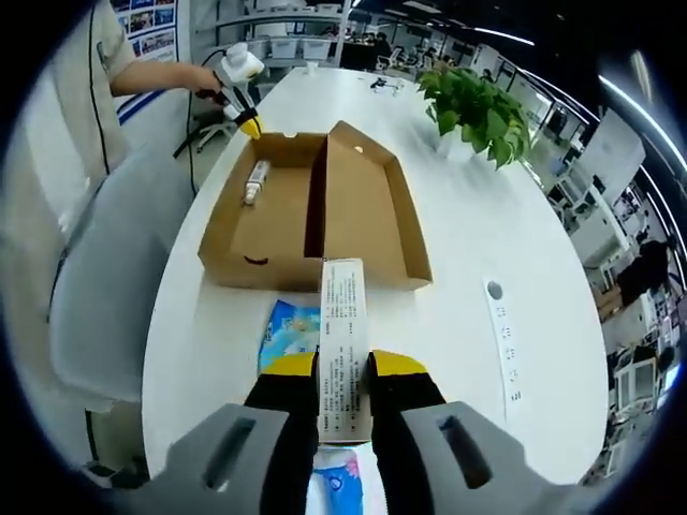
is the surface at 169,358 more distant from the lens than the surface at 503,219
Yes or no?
No.

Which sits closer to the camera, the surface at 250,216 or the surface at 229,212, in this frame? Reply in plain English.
The surface at 229,212 is closest.

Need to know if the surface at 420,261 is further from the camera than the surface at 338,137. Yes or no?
No.

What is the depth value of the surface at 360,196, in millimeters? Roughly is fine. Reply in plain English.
357mm or so.

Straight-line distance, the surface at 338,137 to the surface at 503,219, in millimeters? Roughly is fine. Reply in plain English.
468mm or so.

